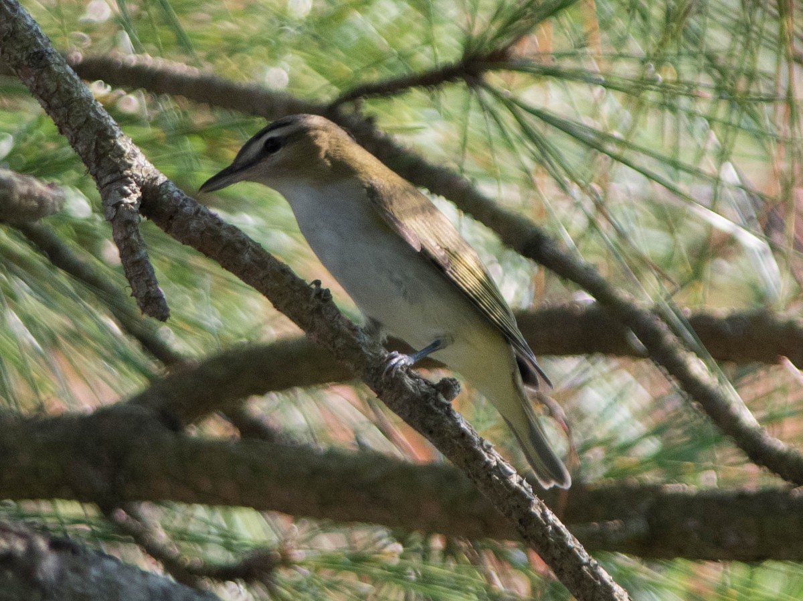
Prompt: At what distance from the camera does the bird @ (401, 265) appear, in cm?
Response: Close to 37.4 cm.

